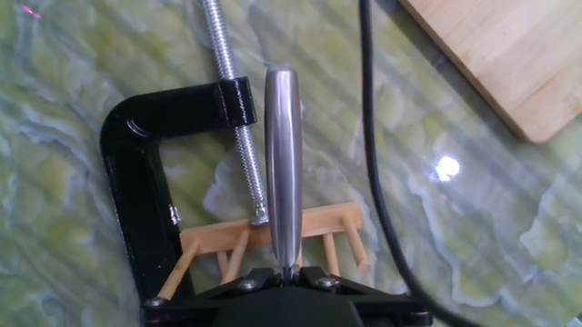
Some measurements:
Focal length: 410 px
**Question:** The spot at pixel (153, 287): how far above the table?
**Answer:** 0.016 m

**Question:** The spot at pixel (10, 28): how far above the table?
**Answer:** 0.000 m

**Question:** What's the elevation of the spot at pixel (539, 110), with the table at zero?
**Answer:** 0.016 m

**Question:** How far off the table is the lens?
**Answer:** 0.344 m

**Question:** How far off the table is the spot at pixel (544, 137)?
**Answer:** 0.016 m

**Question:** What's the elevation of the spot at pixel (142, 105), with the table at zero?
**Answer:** 0.017 m

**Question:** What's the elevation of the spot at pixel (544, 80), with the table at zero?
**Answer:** 0.016 m

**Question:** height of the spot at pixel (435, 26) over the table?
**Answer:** 0.015 m

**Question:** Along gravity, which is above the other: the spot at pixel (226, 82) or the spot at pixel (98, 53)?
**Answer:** The spot at pixel (226, 82)

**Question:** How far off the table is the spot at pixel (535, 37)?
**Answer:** 0.016 m

